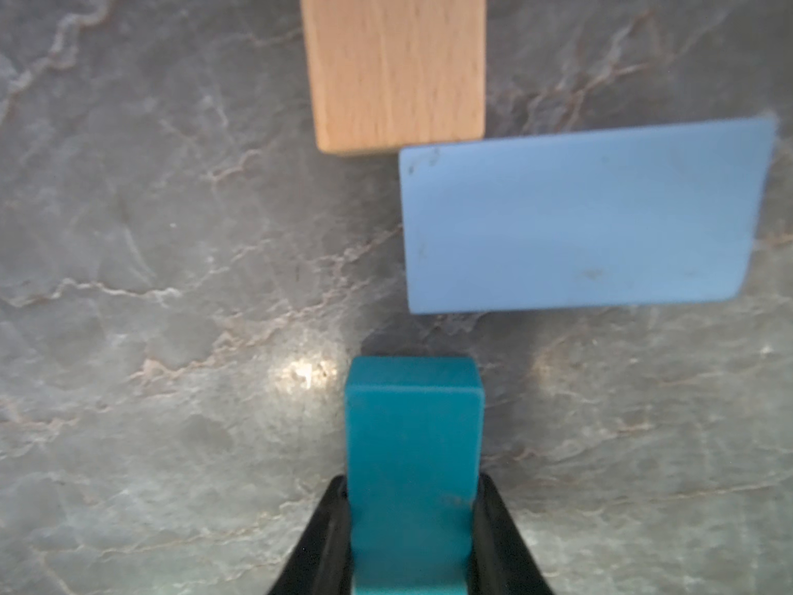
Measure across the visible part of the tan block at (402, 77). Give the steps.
Actual size: about 2.9 cm
Edges: (308, 77), (485, 77)
Size in pixels = 485 - 308 = 177 px
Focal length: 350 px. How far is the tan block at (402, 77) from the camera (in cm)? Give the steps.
Distance from the camera = focal length * actual size / size in pixels = 350 * 2.9 / 177 = 5.7 cm
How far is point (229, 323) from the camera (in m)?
0.088
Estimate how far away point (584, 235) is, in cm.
6.2
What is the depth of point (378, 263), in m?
0.081
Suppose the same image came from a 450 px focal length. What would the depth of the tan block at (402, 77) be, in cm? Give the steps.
Distance from the camera = focal length * actual size / size in pixels = 450 * 2.9 / 177 = 7.4 cm
